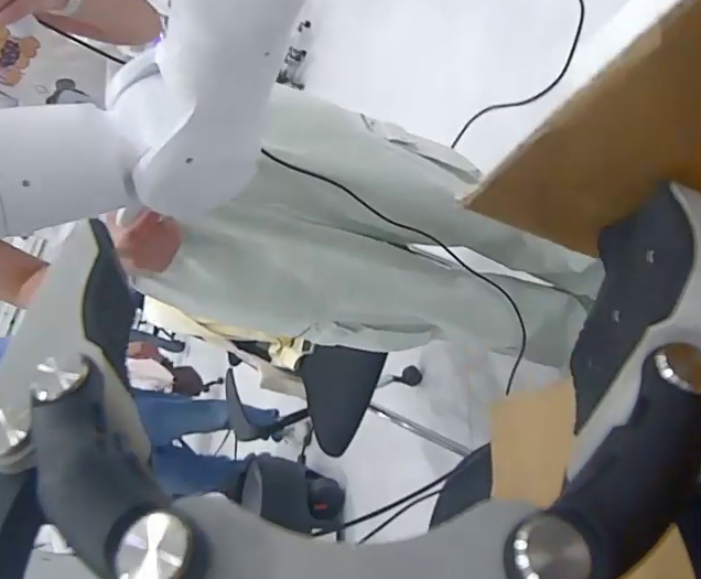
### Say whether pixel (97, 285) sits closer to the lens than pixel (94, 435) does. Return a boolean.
false

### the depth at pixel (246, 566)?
6.4 cm

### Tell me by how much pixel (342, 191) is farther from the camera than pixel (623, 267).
55.6 cm

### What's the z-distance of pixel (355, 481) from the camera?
195.7 cm

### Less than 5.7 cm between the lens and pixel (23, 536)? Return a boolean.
false

